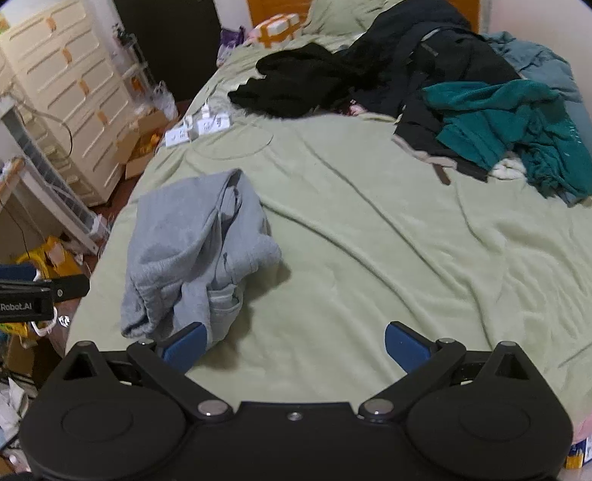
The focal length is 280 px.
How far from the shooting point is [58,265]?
33.29 inches

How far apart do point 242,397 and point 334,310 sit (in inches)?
8.06

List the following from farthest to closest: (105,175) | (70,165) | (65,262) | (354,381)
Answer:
(105,175) → (70,165) → (65,262) → (354,381)

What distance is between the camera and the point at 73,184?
4.426 ft

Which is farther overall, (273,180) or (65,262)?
(65,262)

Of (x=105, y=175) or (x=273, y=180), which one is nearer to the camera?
(x=273, y=180)

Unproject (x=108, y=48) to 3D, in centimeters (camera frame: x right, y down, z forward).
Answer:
(-134.3, -141.0, 135.5)

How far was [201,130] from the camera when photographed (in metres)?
0.81

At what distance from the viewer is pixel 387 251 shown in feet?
1.63

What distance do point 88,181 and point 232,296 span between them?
1.56 metres

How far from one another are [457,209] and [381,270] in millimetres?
241

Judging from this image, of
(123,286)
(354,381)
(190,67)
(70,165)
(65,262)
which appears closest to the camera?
(354,381)

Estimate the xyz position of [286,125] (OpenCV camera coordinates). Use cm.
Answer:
(-2.7, -33.8, 78.5)

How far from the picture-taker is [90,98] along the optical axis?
4.081ft

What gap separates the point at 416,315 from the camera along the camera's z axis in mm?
416

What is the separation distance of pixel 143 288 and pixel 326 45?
140.6cm

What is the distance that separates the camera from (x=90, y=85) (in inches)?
48.11

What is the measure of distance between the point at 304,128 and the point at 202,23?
1603 millimetres

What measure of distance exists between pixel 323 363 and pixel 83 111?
72.12 inches

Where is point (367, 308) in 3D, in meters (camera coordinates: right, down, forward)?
(0.115, 0.110, 0.441)

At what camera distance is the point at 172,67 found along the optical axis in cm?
179.8

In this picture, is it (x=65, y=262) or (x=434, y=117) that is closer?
(x=434, y=117)

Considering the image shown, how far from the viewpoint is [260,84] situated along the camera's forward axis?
2.634 feet
